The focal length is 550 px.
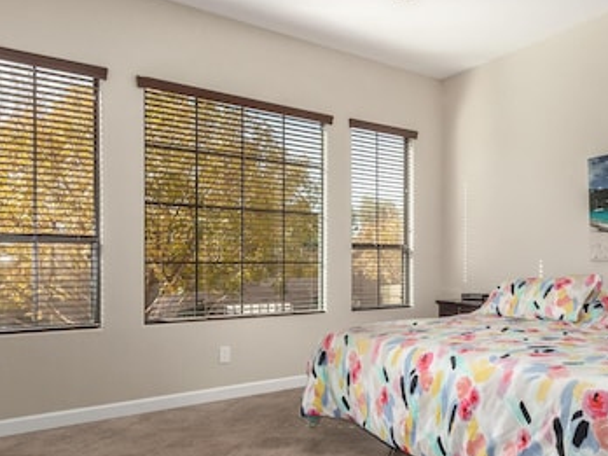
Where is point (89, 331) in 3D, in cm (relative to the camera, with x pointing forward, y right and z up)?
(385, -134, -67)

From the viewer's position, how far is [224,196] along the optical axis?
436 cm

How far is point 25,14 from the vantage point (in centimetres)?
378

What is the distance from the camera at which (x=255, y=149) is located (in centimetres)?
451

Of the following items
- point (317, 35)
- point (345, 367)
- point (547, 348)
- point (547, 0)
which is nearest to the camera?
point (547, 348)

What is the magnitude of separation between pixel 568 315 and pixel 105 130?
3.24 m

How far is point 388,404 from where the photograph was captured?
8.21 feet

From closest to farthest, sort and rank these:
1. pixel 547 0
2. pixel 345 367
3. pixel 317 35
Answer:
pixel 345 367 < pixel 547 0 < pixel 317 35

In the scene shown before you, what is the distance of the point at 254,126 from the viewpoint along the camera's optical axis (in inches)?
178

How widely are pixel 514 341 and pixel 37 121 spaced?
3135 mm

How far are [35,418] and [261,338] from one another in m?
1.52

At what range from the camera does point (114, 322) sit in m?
3.92

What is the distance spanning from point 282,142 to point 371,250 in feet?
4.06

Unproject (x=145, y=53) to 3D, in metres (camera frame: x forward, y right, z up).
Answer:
(4.13, -1.04, 1.19)

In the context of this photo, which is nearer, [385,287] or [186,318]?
[186,318]

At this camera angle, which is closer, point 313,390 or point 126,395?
point 313,390

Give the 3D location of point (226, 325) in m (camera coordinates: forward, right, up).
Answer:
(4.31, -0.55, -0.74)

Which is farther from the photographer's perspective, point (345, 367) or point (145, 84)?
point (145, 84)

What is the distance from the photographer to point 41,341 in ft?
12.2

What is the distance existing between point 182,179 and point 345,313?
5.62 feet

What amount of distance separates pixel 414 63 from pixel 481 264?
6.37 ft

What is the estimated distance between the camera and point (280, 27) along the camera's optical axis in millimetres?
4482

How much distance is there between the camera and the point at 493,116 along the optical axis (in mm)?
4773
